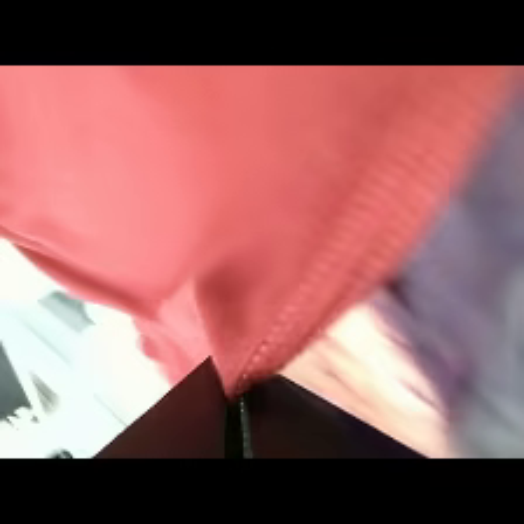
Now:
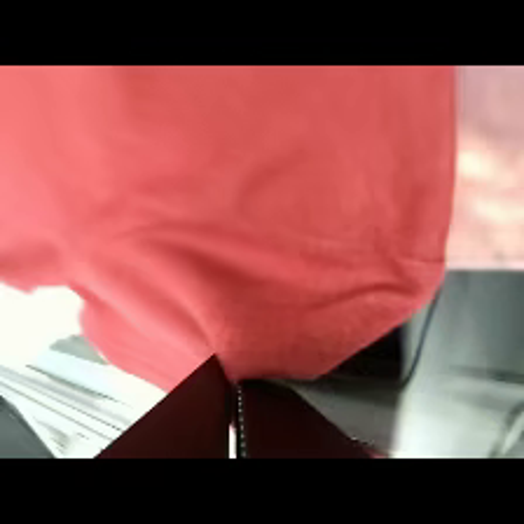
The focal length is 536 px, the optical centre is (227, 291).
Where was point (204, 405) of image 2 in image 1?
on the gripper
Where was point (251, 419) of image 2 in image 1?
on the gripper
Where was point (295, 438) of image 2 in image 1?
on the gripper
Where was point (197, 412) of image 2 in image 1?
on the gripper
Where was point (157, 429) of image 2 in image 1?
on the gripper
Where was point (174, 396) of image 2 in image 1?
on the gripper
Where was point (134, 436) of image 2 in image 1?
on the gripper
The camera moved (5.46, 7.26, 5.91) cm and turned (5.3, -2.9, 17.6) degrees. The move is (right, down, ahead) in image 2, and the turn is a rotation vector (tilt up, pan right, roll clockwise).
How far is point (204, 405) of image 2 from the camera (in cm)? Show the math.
Same point in image 1: it moves with the camera, so can't triangulate
Estimated depth ≈ 11.9 cm
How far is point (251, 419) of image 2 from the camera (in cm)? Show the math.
Same point in image 1: it moves with the camera, so can't triangulate
Estimated depth ≈ 12.0 cm
